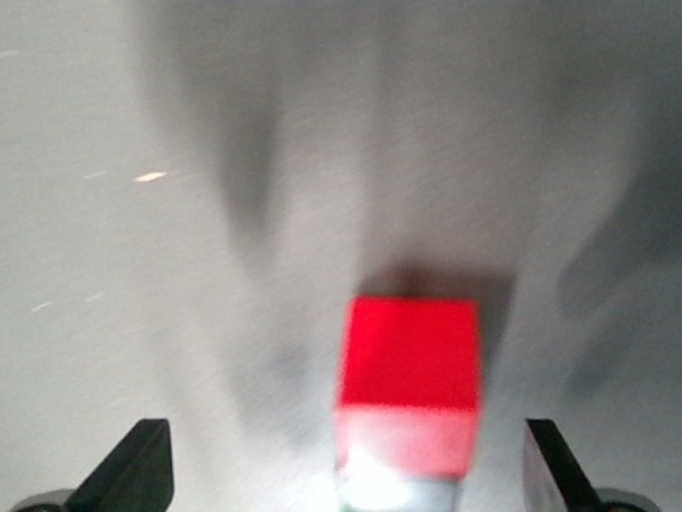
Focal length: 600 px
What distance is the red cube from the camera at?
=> 5.6 in
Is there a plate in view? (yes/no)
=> no
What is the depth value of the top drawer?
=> This image doesn't seem to have a top drawer in it.
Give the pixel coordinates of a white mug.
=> I can't tell, because I don't see any white mug.
